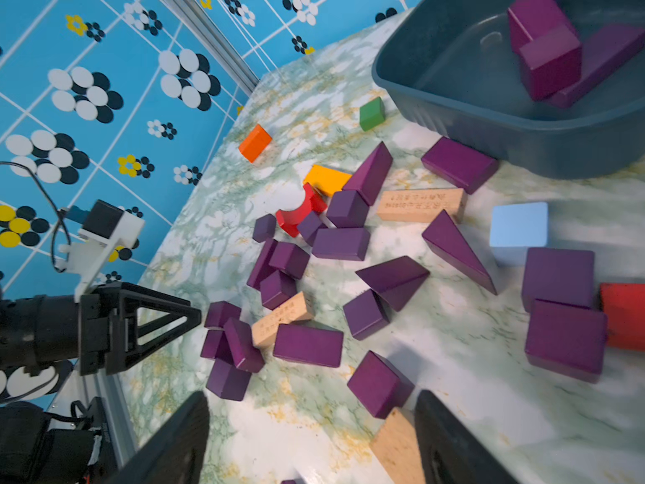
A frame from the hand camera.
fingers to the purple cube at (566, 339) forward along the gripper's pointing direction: 47 millimetres
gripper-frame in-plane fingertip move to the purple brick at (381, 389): 50 millimetres to the right / 73 millimetres down
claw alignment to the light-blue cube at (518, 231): 134 millimetres to the right / 16 millimetres up
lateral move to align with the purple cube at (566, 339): 133 millimetres to the right
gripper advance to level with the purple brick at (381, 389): 64 millimetres
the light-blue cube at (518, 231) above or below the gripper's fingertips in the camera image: above
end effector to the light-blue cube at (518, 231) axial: 102 millimetres
